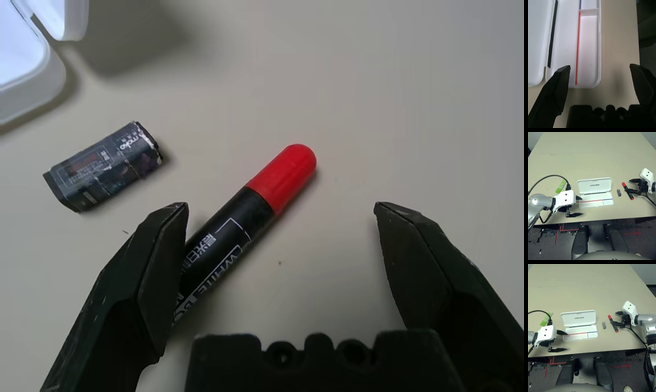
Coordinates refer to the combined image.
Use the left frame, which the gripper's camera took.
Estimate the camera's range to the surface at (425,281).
0.087 meters
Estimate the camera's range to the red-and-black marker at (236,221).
0.119 meters
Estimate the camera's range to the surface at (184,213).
0.117 meters
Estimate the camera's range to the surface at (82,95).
0.150 meters
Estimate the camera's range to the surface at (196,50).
0.166 meters
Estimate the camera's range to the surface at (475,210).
0.146 meters
